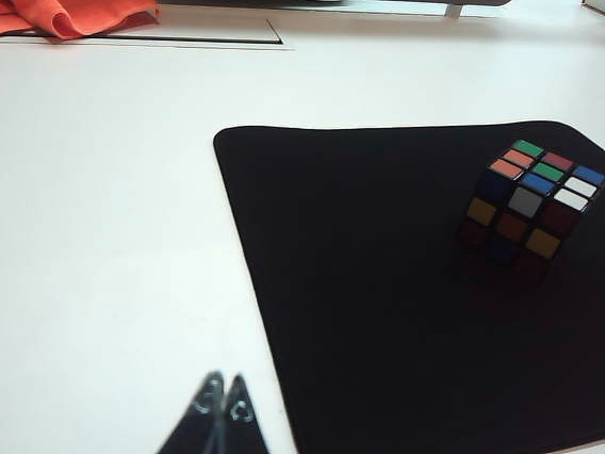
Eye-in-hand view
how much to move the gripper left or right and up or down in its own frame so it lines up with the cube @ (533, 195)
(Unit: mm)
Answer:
Go 157mm to the right and 54mm down.
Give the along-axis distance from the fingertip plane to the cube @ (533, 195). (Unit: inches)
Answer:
About 7.2in.
